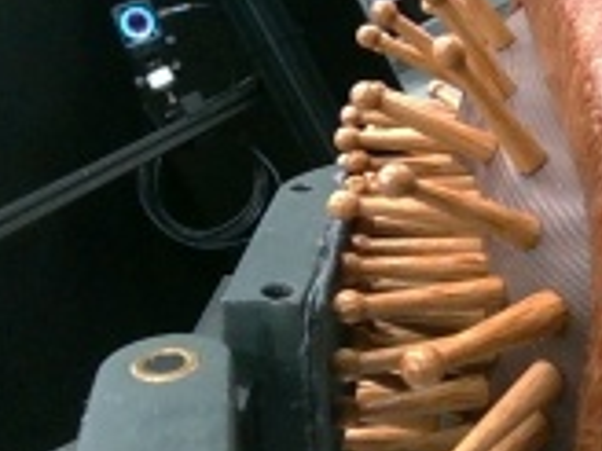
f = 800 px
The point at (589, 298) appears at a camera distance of 7.6 cm.
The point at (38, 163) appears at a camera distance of 136.1 cm.
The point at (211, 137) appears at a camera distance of 155.3 cm.
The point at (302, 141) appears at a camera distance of 154.4 cm.
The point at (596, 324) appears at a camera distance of 7.0 cm.
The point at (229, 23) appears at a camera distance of 153.0 cm.
